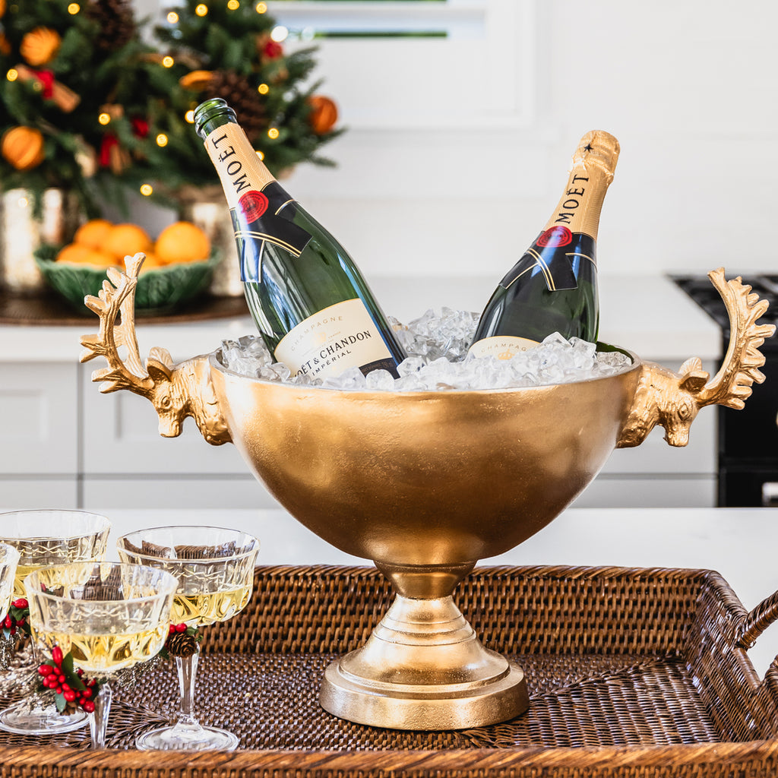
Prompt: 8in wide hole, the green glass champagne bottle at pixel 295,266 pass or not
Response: Yes

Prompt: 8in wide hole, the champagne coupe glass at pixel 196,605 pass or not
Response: Yes

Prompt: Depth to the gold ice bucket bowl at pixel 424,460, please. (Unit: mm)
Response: 1196mm

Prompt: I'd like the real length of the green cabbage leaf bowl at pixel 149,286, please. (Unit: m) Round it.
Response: 0.26m

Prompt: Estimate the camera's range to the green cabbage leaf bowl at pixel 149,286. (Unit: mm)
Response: 2651mm

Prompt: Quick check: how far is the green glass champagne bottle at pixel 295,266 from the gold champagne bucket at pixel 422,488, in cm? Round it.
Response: 31cm

